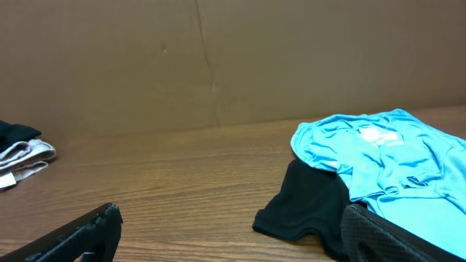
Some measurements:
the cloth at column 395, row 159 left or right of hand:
right
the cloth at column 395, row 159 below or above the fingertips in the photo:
above
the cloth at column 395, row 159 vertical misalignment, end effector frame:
down by 12 cm
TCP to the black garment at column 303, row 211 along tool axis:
18 cm
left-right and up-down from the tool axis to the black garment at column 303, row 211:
right by 10 cm and down by 17 cm
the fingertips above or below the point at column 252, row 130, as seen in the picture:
below
